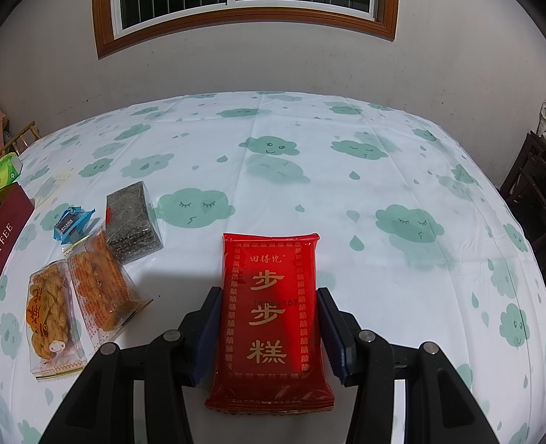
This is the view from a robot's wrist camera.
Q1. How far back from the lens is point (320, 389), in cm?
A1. Around 7.7 centimeters.

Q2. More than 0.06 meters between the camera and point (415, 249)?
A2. Yes.

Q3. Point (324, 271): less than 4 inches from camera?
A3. No.

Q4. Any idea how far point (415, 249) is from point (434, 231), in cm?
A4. Around 3.7 centimeters.

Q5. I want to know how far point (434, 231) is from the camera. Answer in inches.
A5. Around 6.4 inches.

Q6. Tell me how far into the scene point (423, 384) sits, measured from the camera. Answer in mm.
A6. Around 44 millimeters.

